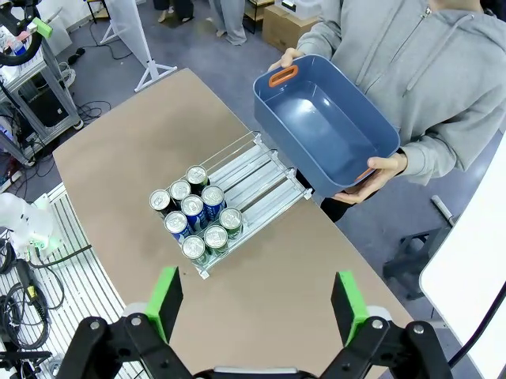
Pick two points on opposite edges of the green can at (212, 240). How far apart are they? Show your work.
Actual size ≈ 5.0 cm
Endpoints: (204, 240), (227, 240)
Size in the image = 227 − 204 = 23 px
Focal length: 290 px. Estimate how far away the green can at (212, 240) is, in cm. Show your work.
Depth = focal length × actual size / size in the image = 290 × 5.0 / 23 = 63.0 cm
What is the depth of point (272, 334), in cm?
66.5
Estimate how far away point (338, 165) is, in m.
0.578
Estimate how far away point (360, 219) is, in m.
1.771
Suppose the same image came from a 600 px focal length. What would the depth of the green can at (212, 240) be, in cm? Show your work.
Depth = focal length × actual size / size in the image = 600 × 5.0 / 23 = 130.4 cm
